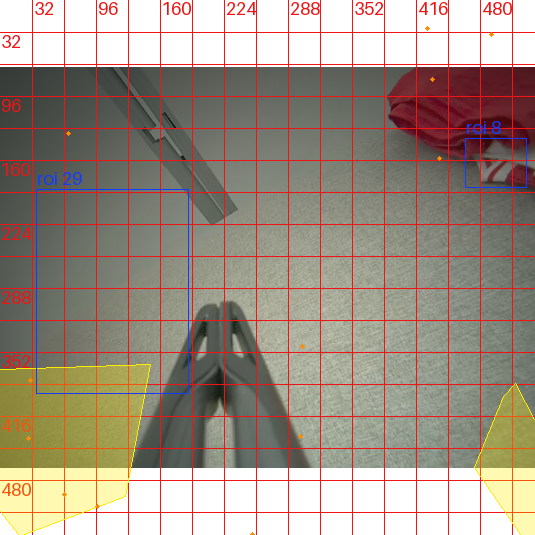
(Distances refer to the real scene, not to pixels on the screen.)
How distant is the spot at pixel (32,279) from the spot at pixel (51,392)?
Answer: 62.5 cm
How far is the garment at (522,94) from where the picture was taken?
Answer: That's 25.3 cm.
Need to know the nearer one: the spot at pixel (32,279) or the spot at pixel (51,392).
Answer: It looks like the spot at pixel (51,392) is nearer.
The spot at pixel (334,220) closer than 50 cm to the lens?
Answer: yes
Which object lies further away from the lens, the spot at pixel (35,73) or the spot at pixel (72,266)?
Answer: That would be the spot at pixel (72,266).
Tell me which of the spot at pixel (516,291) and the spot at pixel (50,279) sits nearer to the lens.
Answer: That would be the spot at pixel (516,291).
